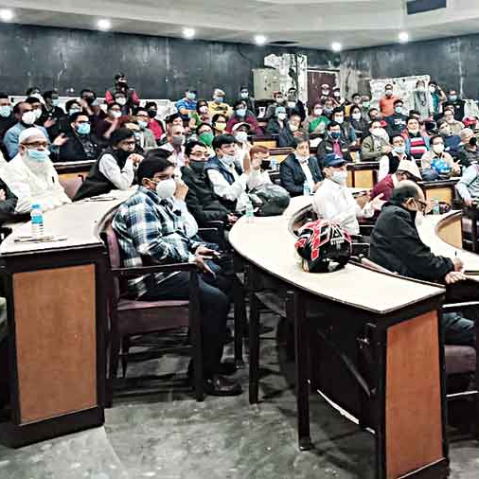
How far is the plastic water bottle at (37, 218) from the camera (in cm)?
414.8
